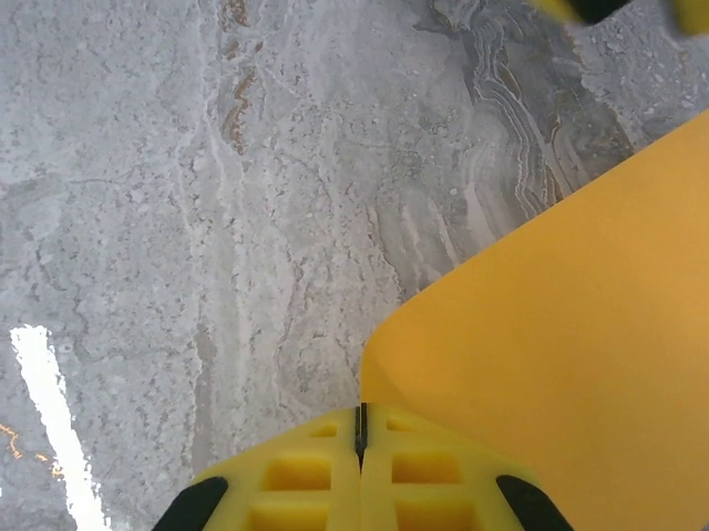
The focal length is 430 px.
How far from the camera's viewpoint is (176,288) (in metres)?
0.127

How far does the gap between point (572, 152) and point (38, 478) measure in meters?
0.196

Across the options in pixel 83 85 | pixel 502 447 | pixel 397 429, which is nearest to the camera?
pixel 397 429

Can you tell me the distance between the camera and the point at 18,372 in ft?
0.375

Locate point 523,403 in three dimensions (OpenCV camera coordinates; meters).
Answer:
(0.049, 0.040, 0.125)

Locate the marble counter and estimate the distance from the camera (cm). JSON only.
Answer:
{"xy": [166, 166], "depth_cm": 13.9}

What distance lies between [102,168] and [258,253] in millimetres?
57

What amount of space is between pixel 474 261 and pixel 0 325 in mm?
137

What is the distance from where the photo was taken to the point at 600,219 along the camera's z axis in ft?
0.474

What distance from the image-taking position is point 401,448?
0.071 meters

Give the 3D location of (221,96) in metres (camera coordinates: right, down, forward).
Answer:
(-0.047, -0.059, 0.149)

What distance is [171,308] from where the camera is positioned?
125 mm

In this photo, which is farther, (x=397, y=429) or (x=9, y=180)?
(x=9, y=180)

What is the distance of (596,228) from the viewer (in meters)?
0.143

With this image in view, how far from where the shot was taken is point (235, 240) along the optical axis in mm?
134

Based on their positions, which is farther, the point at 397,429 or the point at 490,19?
the point at 490,19

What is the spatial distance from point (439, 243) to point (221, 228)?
70mm

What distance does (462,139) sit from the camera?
6.20 inches
